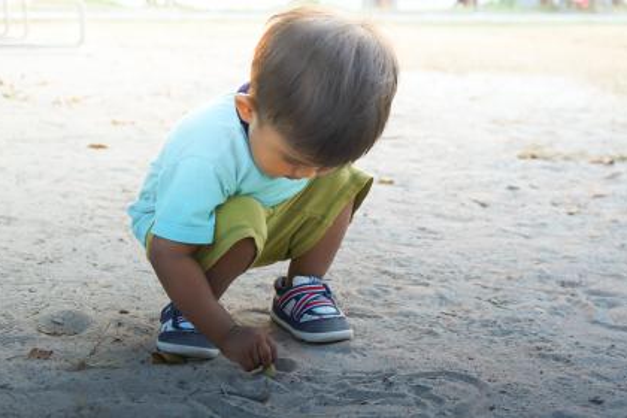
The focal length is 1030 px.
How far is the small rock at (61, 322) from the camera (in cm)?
247.5
